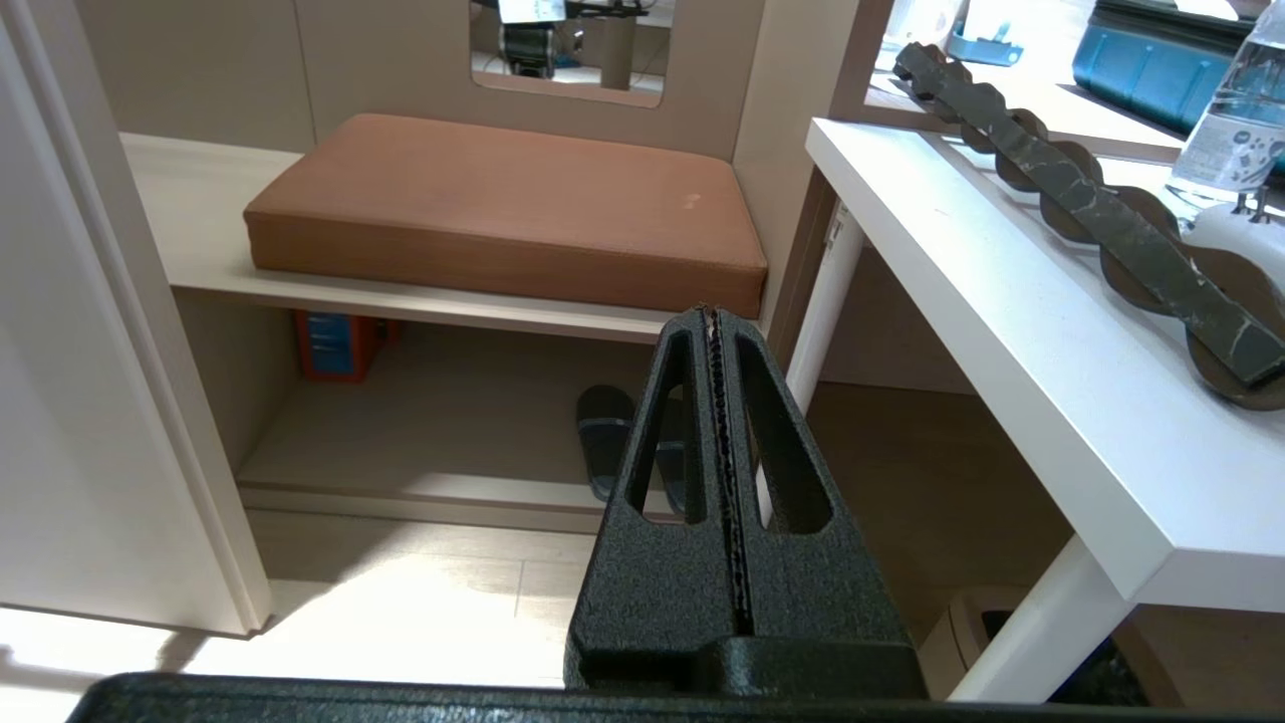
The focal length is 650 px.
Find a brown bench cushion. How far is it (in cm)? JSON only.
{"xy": [422, 202], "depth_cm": 84.9}
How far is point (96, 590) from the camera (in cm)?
81.5
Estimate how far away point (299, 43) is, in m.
1.045
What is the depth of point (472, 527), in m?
1.043
